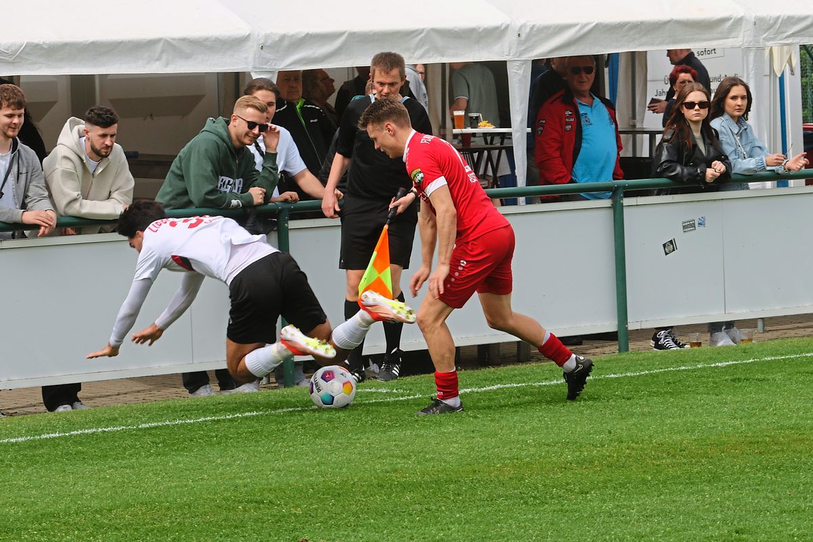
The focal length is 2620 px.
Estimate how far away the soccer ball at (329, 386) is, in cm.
1648.4
